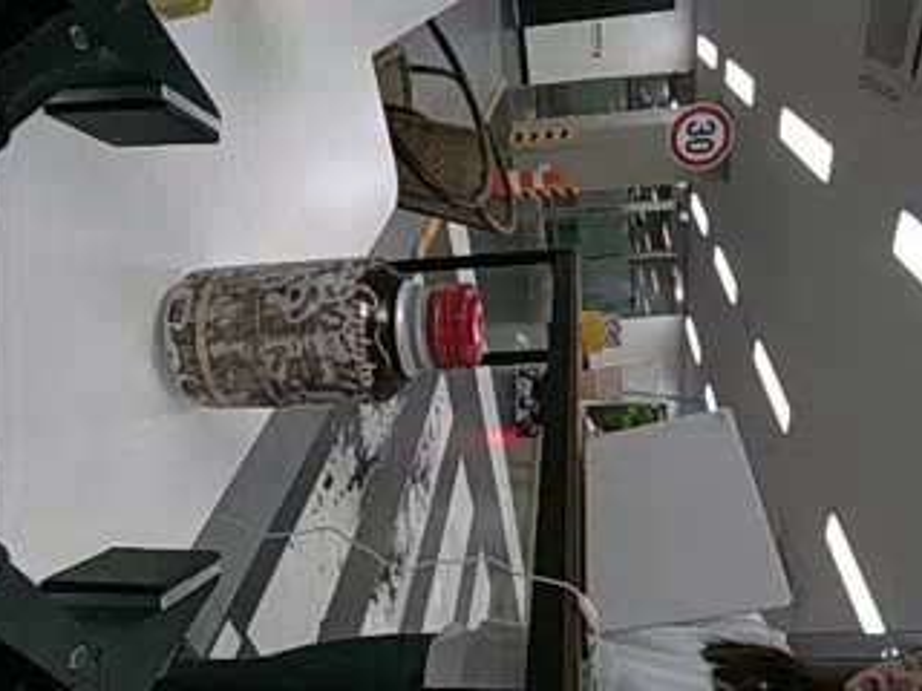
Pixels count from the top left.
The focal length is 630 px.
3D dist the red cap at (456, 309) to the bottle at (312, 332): 5.9 centimetres.
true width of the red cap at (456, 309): 2.3 centimetres.
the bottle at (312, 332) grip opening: 5.8 centimetres.
